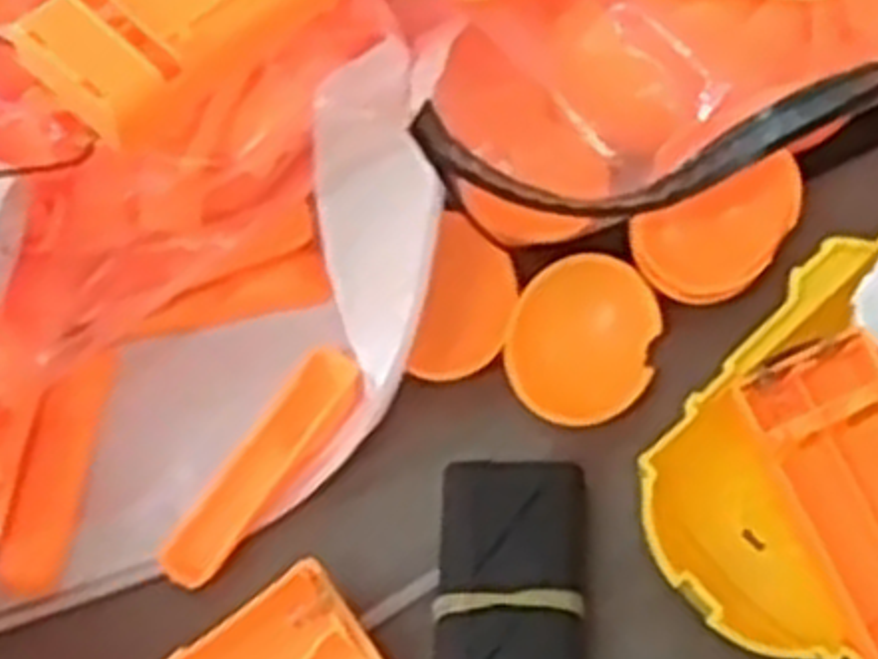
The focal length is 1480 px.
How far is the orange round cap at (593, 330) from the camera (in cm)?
35.4
